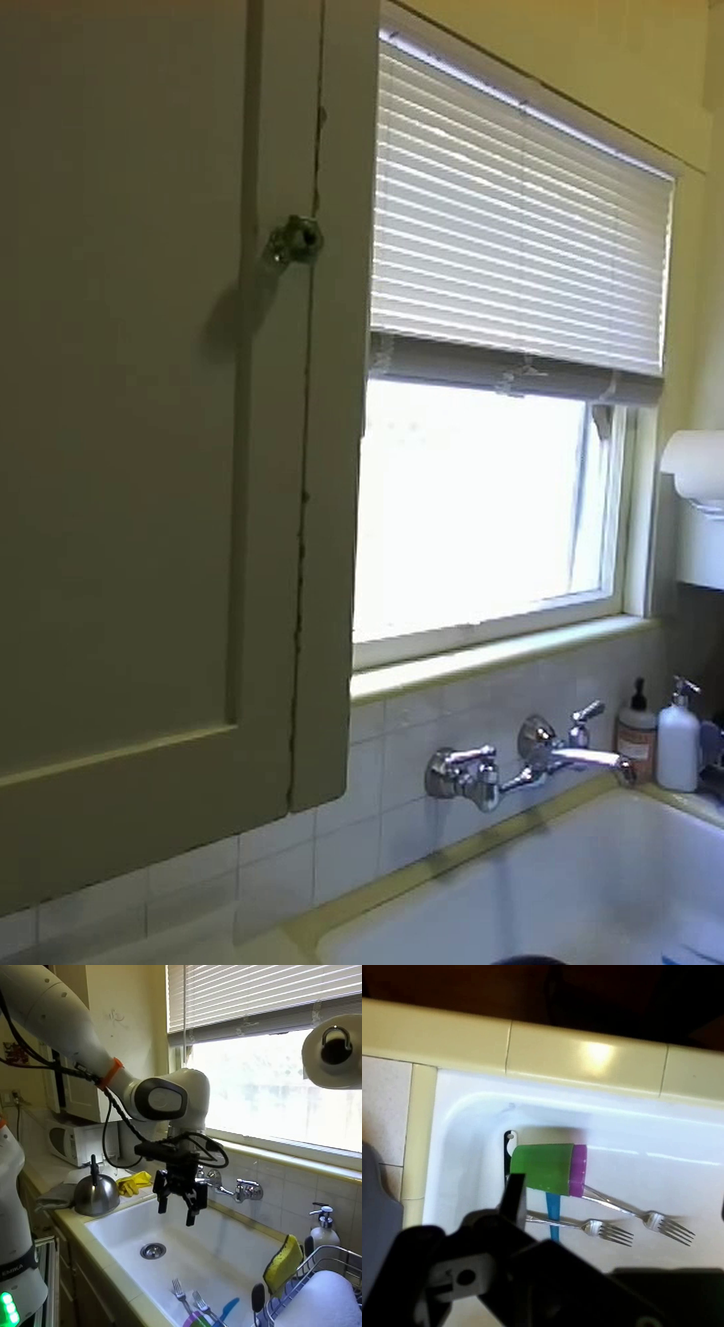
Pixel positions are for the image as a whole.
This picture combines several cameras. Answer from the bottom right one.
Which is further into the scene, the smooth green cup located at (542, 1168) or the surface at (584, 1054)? I'd go with the smooth green cup located at (542, 1168).
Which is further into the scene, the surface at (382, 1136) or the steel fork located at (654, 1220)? I'd go with the steel fork located at (654, 1220).
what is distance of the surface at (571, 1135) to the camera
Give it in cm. Its depth is about 55.1 centimeters.
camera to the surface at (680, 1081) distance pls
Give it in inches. Estimated at 14.3 inches.
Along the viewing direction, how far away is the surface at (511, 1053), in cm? The surface at (511, 1053) sits about 36.9 centimeters away.
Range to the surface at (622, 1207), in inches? Somewhere near 21.9 inches.
